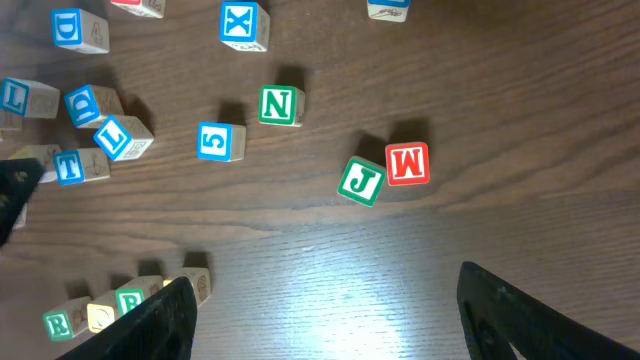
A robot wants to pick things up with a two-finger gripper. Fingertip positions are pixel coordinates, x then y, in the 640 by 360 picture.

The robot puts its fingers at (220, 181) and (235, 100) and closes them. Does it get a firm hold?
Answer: Yes

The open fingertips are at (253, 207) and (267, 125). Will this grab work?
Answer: No

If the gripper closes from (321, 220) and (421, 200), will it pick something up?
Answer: No

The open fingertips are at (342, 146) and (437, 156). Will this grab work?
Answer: Yes

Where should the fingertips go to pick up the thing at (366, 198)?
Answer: [[371, 136], [392, 201]]

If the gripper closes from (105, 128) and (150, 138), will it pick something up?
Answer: No

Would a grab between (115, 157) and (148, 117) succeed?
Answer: Yes

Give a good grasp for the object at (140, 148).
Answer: [[115, 168], [155, 110]]

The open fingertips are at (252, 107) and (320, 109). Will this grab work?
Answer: Yes

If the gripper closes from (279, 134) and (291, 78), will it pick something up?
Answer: Yes

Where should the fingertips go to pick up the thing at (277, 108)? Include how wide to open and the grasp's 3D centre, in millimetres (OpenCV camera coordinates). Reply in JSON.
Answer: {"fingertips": [[256, 105], [316, 110]], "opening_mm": 53, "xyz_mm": [-26, -60, 276]}

